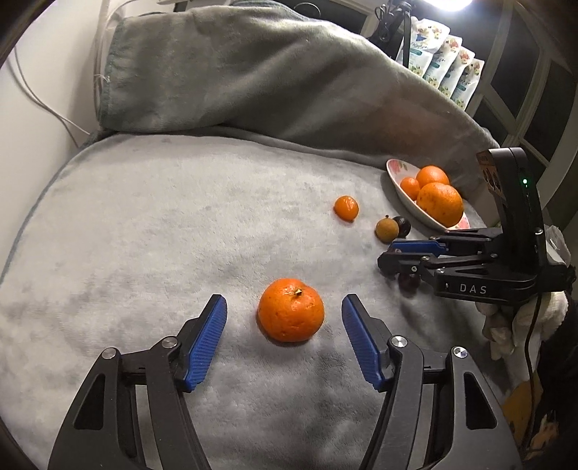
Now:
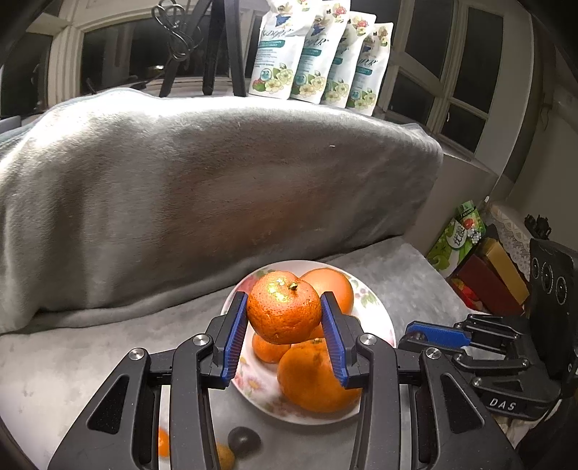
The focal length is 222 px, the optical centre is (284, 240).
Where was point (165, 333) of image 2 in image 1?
[342, 167]
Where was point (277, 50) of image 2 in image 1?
[416, 56]
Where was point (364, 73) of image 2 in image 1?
[460, 88]
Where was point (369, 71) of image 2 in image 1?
[464, 88]
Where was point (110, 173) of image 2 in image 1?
[365, 69]
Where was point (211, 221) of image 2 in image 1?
[393, 117]
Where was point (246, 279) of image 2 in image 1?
[392, 160]
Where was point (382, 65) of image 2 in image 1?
[472, 87]
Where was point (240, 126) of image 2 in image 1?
[418, 83]
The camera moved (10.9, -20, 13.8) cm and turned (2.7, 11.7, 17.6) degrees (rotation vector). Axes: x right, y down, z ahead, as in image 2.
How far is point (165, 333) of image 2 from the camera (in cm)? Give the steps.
Same point in image 1: (342, 167)
Lens distortion: too large to triangulate
Depth by eye ≈ 18.8 cm
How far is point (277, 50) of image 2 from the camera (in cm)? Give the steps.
Same point in image 1: (416, 56)
Lens distortion: too large to triangulate
Depth by eye ≈ 24.7 cm
